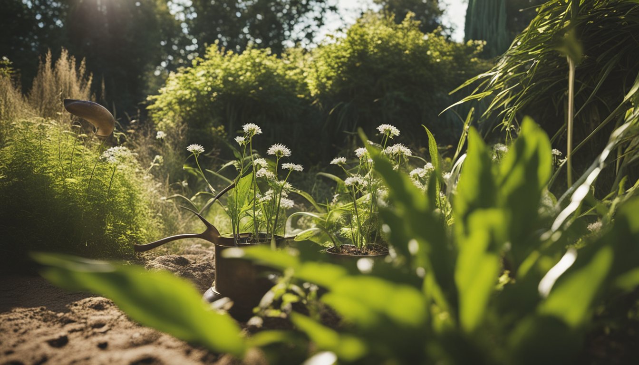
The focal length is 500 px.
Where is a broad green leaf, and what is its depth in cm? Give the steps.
Location: (148, 299)
Endpoints: (36, 253), (243, 339)
Size in the image = √((243 − 36)² + (339 − 253)²) = 224 px
True size ≈ 21.9 cm
Distance from the camera = focal length × true size / size in the image = 500 × 21.9 / 224 = 48.9 cm
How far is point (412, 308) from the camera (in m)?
0.49
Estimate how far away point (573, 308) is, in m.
0.50
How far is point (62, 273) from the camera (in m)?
0.48
